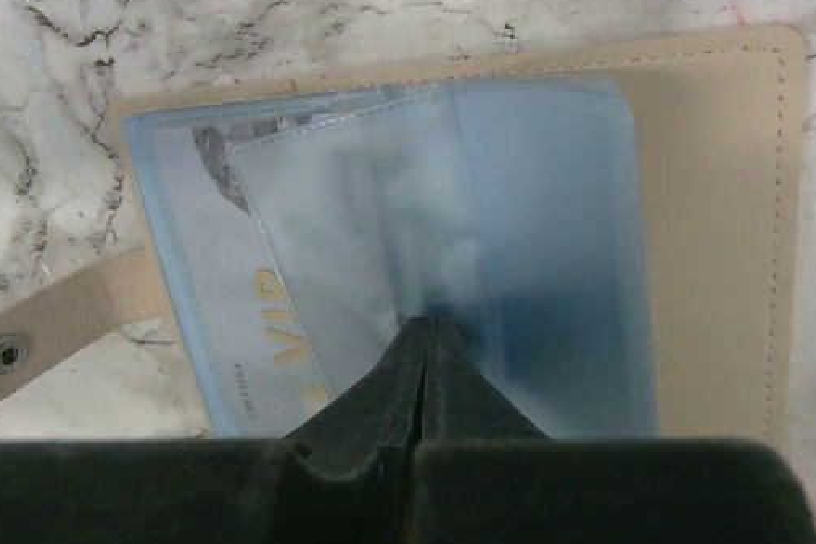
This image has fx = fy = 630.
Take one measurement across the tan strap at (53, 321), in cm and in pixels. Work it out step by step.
Physical size ≈ 2.0 cm
Edges: (38, 292), (71, 355)
Size in the image = sqrt((71 - 38)^2 + (355 - 292)^2) = 71 px
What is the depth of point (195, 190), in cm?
16.0
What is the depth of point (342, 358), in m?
0.161
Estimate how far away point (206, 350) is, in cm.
17.6
